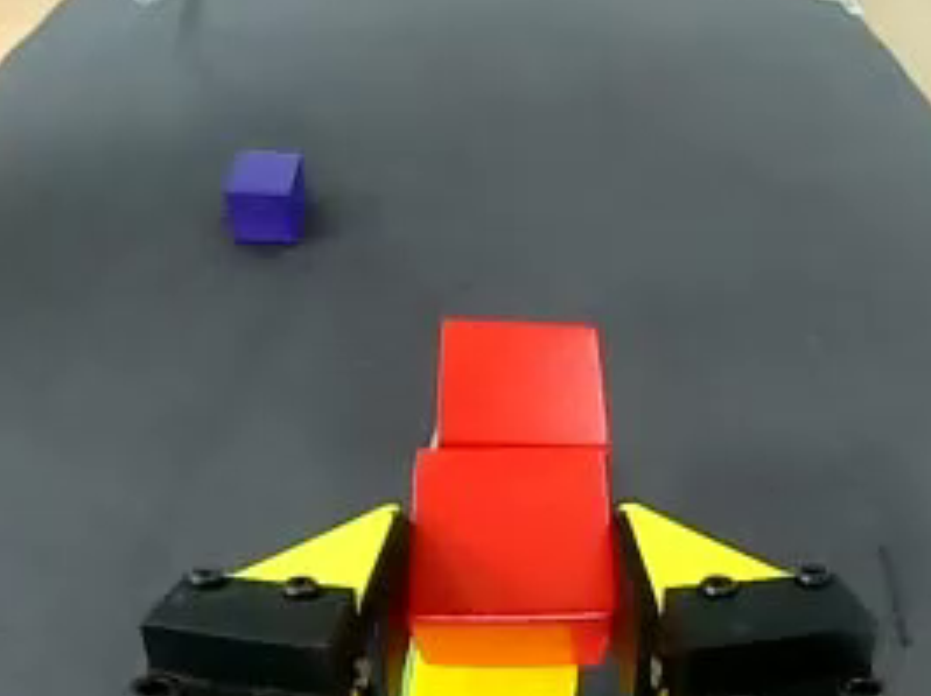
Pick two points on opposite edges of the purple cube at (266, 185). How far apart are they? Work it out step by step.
True size ≈ 4.0 cm
Endpoints: (266, 152), (266, 243)
Size in the image = 243 - 152 = 91 px
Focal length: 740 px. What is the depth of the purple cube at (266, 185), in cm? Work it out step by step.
Depth = focal length * true size / size in the image = 740 * 4.0 / 91 = 32.5 cm
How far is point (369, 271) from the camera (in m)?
0.312
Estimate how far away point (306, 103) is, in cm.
40.1
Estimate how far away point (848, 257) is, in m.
0.355
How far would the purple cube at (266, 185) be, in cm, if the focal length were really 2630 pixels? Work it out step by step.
Depth = focal length * true size / size in the image = 2630 * 4.0 / 91 = 115.6 cm
